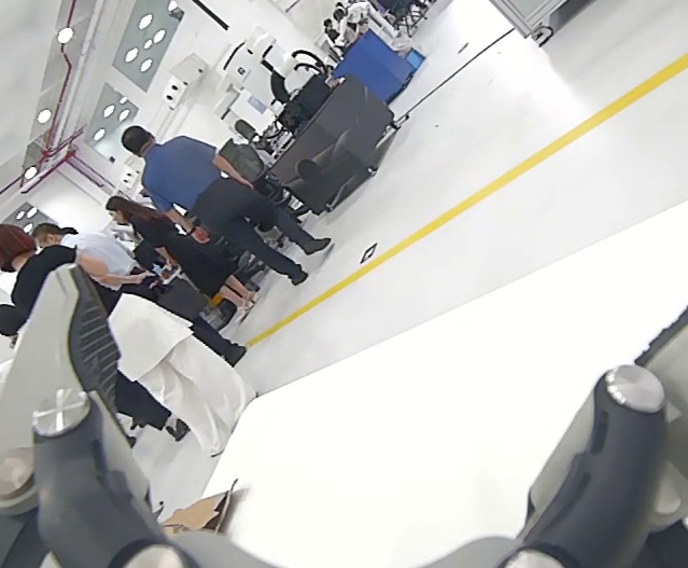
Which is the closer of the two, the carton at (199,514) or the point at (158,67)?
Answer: Pretty sure it's the carton at (199,514).
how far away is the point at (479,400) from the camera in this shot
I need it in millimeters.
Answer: I'd say 439 mm.
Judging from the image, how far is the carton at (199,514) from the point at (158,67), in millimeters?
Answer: Looks like 5498 mm.
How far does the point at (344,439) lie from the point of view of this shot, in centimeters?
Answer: The depth is 58.0 cm.
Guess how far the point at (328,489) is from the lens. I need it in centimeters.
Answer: Approximately 54.5 cm.
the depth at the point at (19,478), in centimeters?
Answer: Depth: 8.4 cm.
